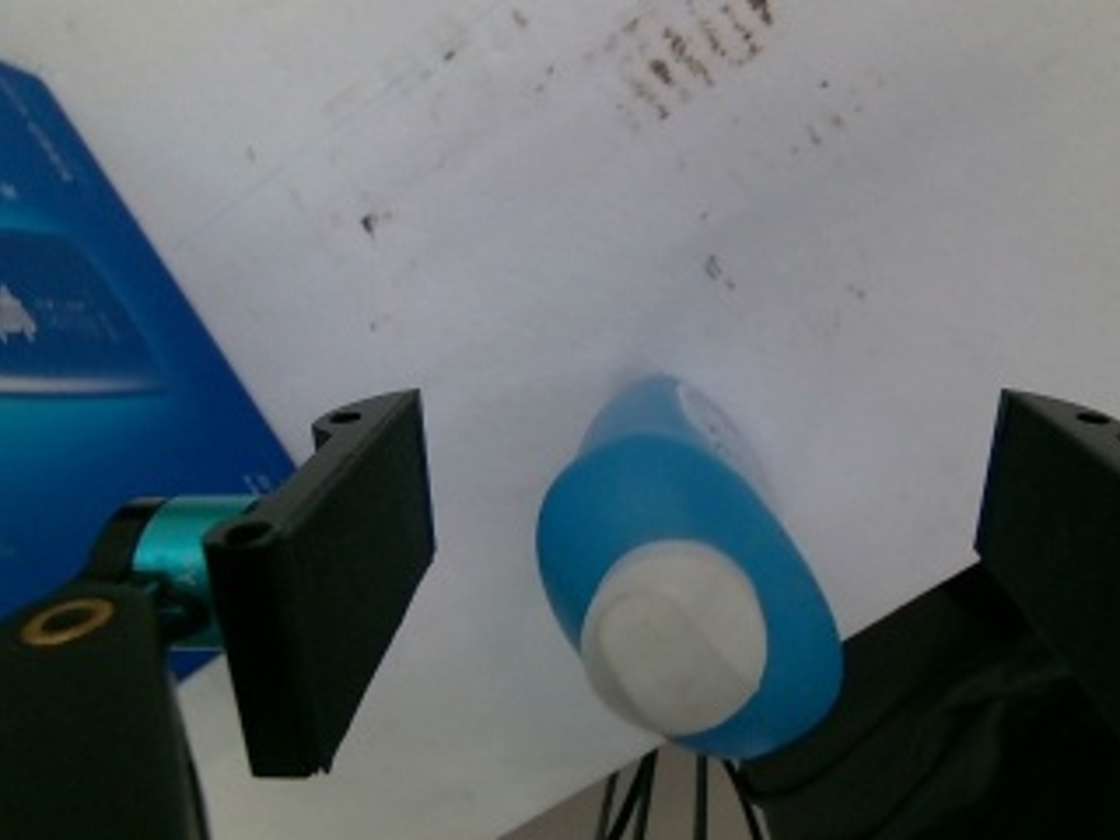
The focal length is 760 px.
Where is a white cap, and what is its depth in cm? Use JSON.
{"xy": [673, 645], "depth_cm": 12.7}
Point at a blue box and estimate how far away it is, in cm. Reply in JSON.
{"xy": [75, 411], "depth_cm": 23.7}
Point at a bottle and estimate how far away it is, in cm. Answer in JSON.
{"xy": [684, 593], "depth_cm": 12.9}
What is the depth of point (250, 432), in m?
0.315
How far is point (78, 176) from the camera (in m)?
0.304
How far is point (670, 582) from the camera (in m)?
0.130
